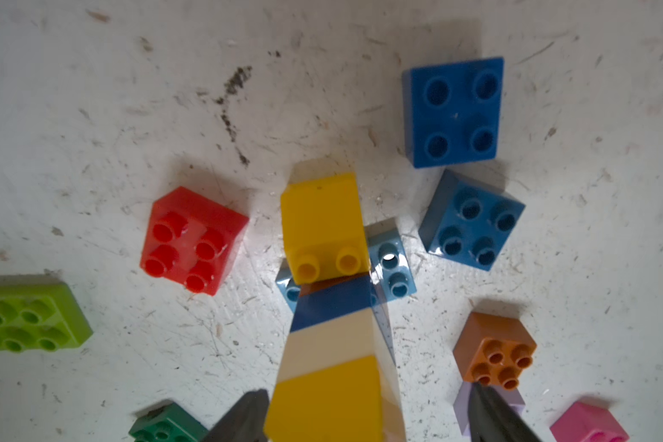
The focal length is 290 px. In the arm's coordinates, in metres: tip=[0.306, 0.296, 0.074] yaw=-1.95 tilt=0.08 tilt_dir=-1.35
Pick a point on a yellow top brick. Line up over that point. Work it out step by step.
Yellow top brick: at (329, 420)
Spot straight below the gripper: (358, 290)
Error right in the picture: about -0.011 m
Error up in the picture: about 0.019 m (measured in the arm's xy plane; from this camera angle, the point appears below the landing spot)
Picture right, in the arm's axes = (cos(yaw), sin(yaw)) = (cos(-1.95), sin(-1.95)) = (-0.370, -0.929)
Picture up, in the arm's axes = (-sin(yaw), cos(yaw)) = (0.929, -0.370)
Move = error right * picture right + error up * picture up = -0.011 * (-0.370, -0.929) + 0.019 * (0.929, -0.370) = (0.022, 0.003) m
Target = tip + move = (0.306, 0.296) + (0.022, 0.003) = (0.328, 0.299) m
Length of the move = sqrt(0.022^2 + 0.003^2) = 0.022 m
Lined up already (within 0.02 m)? 0.022 >= 0.02, so no
